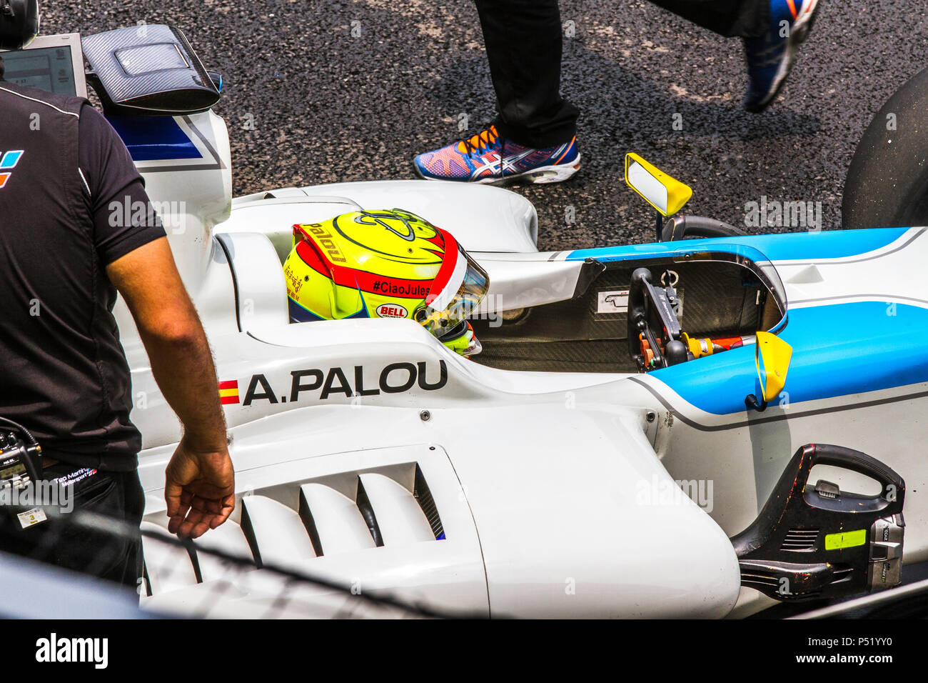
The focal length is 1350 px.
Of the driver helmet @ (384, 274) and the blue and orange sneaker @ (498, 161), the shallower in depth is the driver helmet.
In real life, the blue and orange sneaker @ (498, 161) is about 1.1 feet long.
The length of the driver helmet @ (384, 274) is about 0.9 feet.
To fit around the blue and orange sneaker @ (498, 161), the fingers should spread 0.4 feet.
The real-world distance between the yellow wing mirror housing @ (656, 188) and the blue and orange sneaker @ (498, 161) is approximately 2.7 feet.
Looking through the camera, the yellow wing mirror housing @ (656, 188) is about 6.7 feet away.
